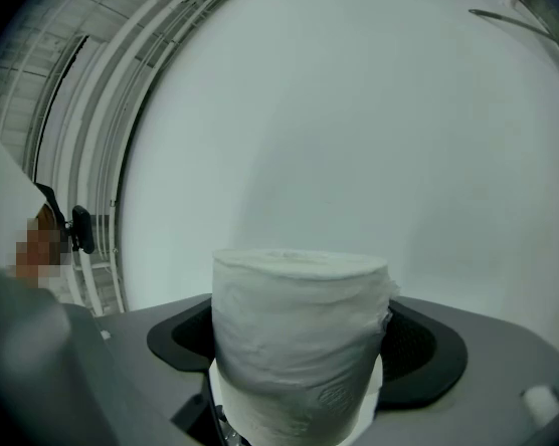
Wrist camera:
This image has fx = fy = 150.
Please report the distance between the lens and the full white new roll seen at x=301, y=352. I need it in metres. Roughly is fine. Answer in JSON.
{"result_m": 0.05}
Please report the distance between the lens and the point at x=226, y=134. I need it in metres. Roughly is fine. Answer in JSON.
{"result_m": 0.24}
Please report the distance between the lens and the point at x=392, y=171. I need it in metres. Roughly is fine. Answer in JSON.
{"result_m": 0.14}
Please report the distance between the lens and the point at x=234, y=229. I need it in metres. Roughly is fine. Answer in JSON.
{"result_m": 0.24}
Please report the distance between the lens and the point at x=411, y=132. I need it in metres. Roughly is fine. Answer in JSON.
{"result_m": 0.12}
Please report the distance between the lens and the point at x=275, y=200. I need it in metres. Roughly is fine. Answer in JSON.
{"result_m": 0.21}
